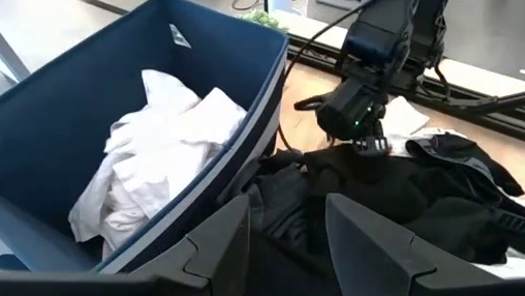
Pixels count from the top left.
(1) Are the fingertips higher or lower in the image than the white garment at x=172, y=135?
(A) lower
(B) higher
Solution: A
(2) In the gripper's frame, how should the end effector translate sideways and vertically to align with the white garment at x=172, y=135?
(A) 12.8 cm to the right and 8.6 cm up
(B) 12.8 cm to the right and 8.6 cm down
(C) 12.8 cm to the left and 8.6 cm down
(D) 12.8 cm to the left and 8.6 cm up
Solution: C
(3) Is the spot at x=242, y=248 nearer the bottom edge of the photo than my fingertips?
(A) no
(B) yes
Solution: B
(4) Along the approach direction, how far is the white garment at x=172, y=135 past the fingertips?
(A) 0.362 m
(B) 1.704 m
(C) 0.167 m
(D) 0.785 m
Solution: A
